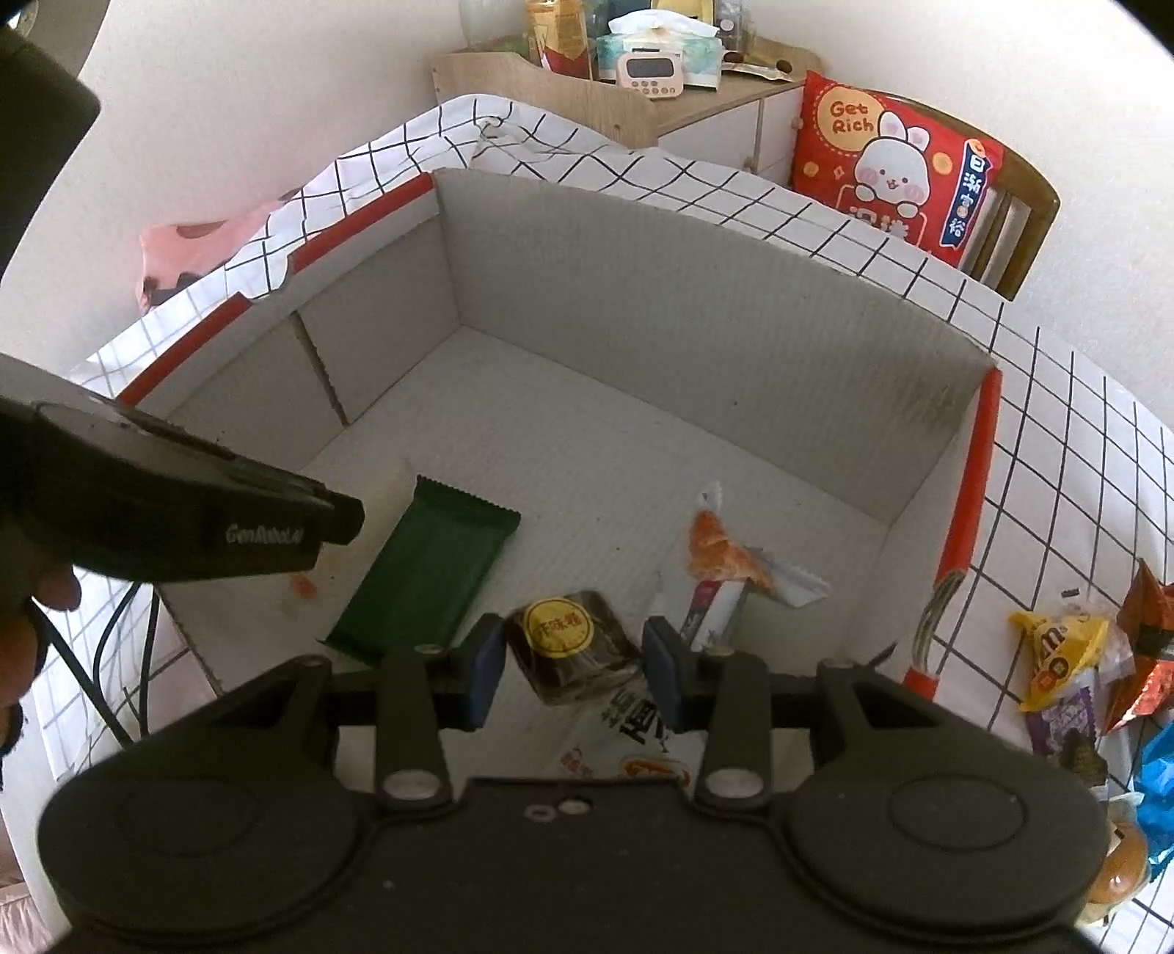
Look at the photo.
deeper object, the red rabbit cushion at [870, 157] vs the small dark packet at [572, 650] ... The red rabbit cushion
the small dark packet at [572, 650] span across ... 3 cm
